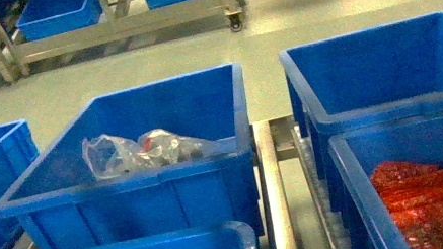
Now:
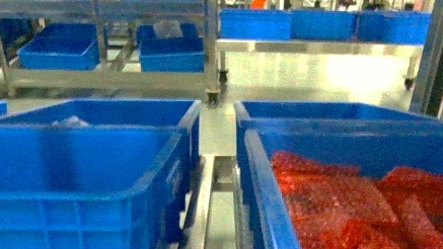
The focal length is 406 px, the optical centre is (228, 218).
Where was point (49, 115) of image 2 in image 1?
[77, 137]
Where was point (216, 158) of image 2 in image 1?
[270, 123]
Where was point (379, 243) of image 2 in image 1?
out of view
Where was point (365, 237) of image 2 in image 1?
out of view
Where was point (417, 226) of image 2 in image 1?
out of view
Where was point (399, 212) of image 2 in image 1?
out of view
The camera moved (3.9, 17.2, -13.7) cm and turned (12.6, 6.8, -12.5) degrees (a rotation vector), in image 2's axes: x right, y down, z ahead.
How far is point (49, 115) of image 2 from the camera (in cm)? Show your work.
Match in image 1: (77, 137)
Lens distortion: small
With the camera's turn undone = (77, 137) rotated by (-12.6, -6.8, 12.5) degrees = (37, 188)
Shift in y = 188 - 115 = 73 px
Pixels from centre = 188 - 218 = -30 px
Depth = (focal length * move down - pixels from centre * move ahead) / shift = (406 * 17.2 - (-30) * (-13.7)) / 73 = (6983.2 - 411) / 73 = 6572.2 / 73 = 90.0 cm
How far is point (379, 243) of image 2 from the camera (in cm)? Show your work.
Match in image 1: out of view, so can't triangulate
Estimated depth ~ 42.3 cm
